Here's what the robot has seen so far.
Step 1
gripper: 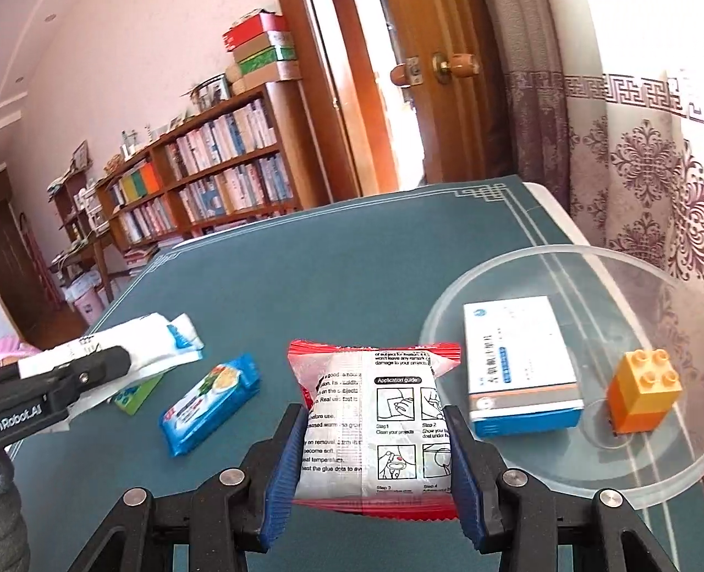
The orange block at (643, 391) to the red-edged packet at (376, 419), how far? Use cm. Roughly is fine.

Just about 14 cm.

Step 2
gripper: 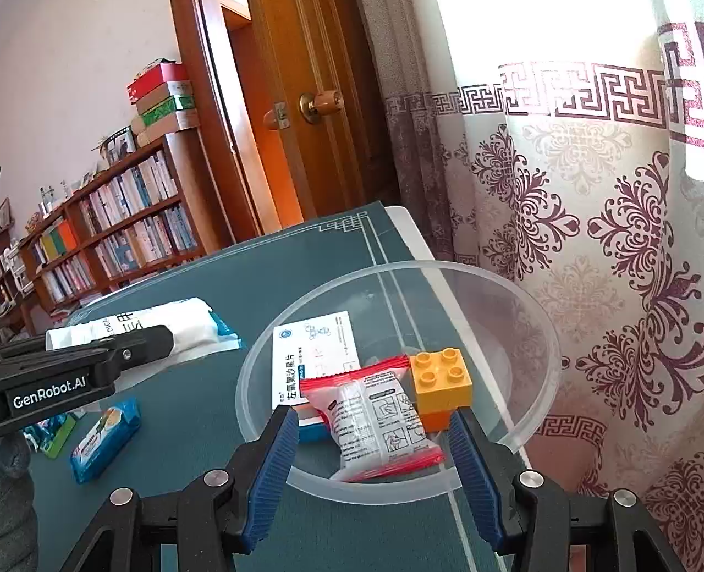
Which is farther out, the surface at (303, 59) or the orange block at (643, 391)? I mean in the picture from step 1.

The surface at (303, 59) is further.

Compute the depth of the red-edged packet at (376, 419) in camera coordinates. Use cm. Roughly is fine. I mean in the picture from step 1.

Its depth is about 10 cm.

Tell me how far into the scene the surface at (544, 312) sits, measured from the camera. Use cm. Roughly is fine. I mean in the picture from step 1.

20 cm from the camera.

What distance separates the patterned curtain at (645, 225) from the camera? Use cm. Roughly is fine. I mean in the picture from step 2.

Depth: 21 cm.

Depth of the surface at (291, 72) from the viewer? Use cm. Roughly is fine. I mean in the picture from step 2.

Depth: 59 cm.

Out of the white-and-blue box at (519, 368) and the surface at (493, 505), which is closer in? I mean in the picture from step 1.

The surface at (493, 505) is in front.

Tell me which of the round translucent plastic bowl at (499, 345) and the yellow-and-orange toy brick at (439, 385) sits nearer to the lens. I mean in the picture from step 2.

I'd say the yellow-and-orange toy brick.

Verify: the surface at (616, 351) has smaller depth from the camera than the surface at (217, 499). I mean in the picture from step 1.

No

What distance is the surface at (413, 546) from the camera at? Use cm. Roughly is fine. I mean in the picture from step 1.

The camera is 13 cm from the surface at (413, 546).

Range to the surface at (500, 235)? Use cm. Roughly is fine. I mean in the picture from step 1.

36 cm from the camera.

